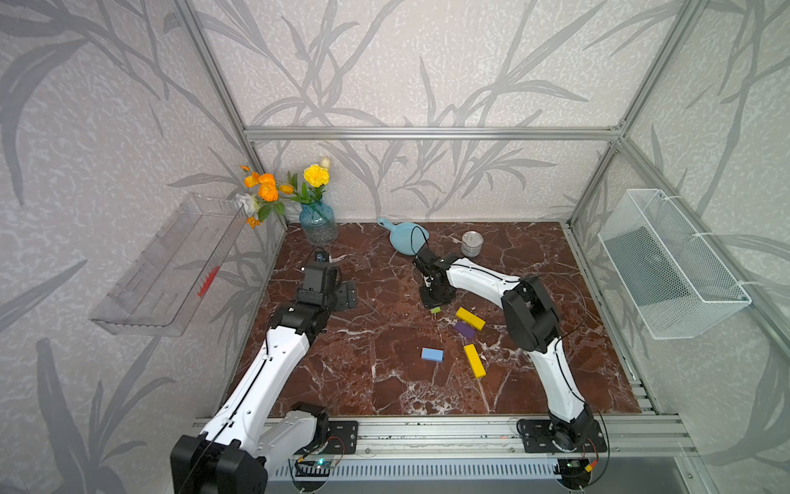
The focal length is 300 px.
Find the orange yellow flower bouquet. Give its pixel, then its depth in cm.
(271, 196), 80.9 cm
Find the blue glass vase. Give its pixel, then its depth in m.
(319, 222), 1.074 m
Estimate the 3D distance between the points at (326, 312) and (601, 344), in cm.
81.5
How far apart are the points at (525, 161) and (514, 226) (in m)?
0.268
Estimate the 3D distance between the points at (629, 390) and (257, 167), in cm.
132.4
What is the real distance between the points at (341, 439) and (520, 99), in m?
1.054
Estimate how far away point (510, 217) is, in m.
1.279
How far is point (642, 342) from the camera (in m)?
0.912
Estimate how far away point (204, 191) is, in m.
0.822
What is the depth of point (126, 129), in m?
0.598
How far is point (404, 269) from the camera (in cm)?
109.1
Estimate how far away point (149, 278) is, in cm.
64.5
